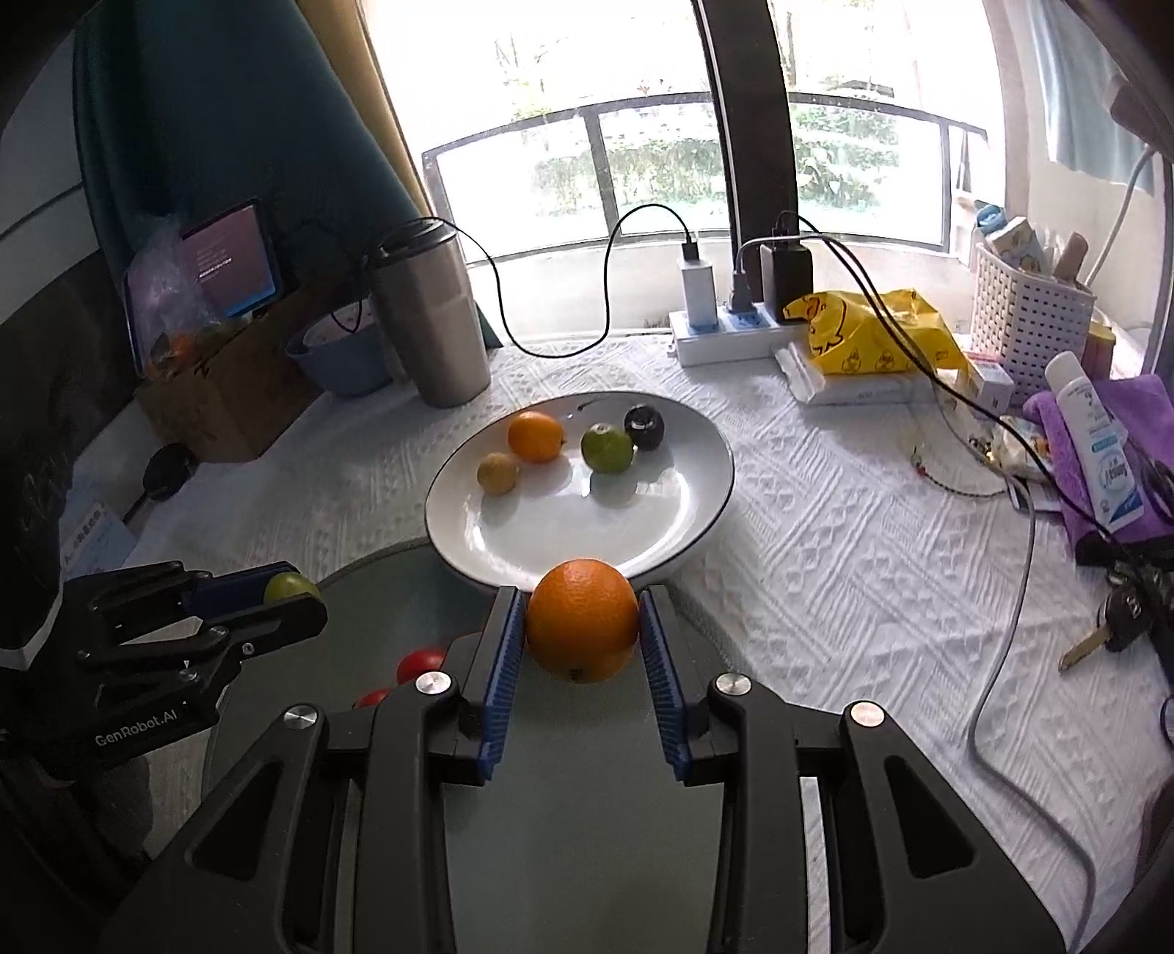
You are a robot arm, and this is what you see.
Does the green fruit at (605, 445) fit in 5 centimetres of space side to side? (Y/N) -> Y
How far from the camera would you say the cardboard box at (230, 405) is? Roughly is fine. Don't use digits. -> thirty-seven centimetres
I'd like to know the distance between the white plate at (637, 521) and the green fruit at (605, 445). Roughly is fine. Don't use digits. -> five centimetres
